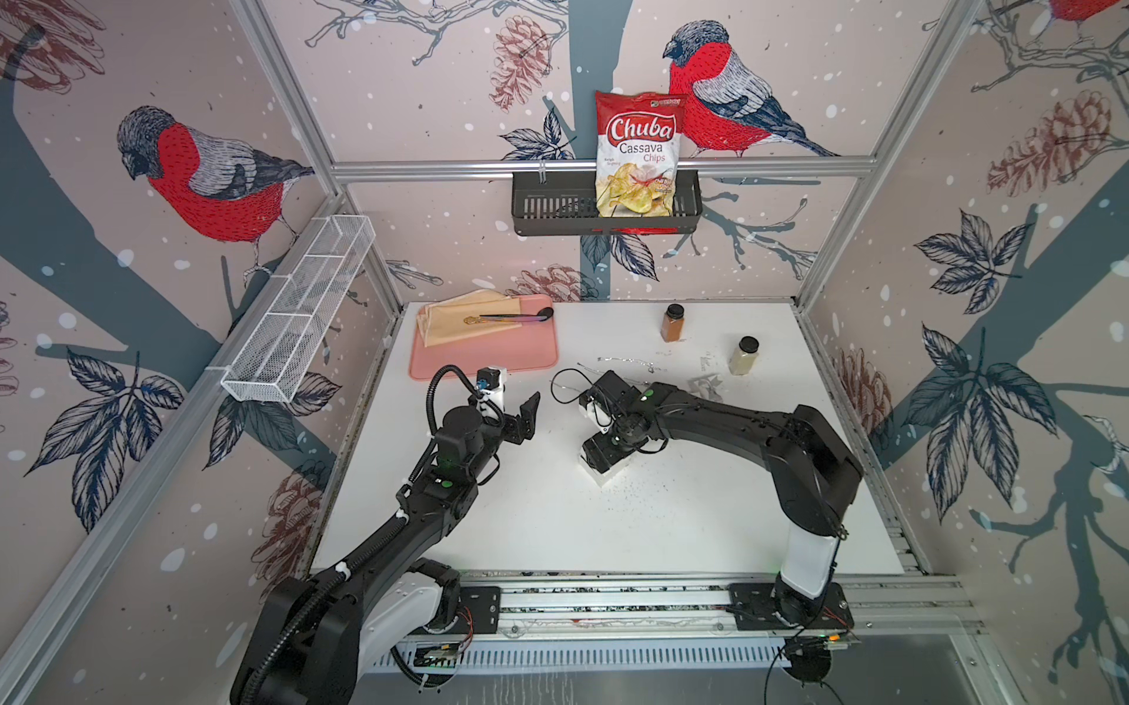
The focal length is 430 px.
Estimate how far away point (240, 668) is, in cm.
40.7
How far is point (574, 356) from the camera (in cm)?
110.4
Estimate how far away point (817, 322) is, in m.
1.226
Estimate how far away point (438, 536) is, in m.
0.579
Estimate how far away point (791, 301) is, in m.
1.260
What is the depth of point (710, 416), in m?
0.580
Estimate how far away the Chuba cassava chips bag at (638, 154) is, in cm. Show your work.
Actual size ~ 16.4 cm
Opposite edges: (597, 154), (678, 154)
Apparent size = 678 - 597 = 81 px
Depth = focal length * actual size / apparent size = 430 * 16.4 / 81 = 87.1 cm
